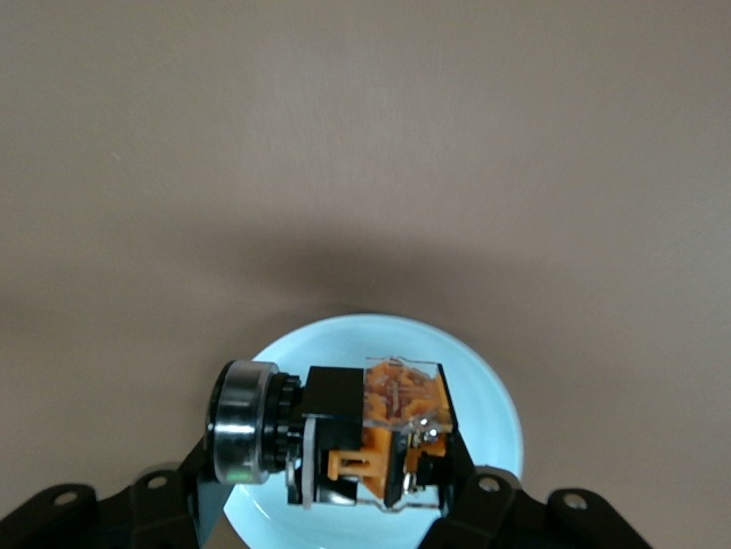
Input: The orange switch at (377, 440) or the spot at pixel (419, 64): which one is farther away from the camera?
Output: The spot at pixel (419, 64), it's more distant.
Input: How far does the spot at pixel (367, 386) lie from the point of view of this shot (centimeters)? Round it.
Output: The camera is 13 centimeters from the spot at pixel (367, 386).
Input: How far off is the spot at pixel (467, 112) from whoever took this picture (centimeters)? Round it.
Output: Looks like 24 centimeters.
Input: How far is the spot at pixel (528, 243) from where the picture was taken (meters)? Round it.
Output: The depth is 0.26 meters.
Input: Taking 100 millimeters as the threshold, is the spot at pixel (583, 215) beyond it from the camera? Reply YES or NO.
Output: YES.
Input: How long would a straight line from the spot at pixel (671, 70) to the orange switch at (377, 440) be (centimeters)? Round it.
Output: Straight line: 26 centimeters.
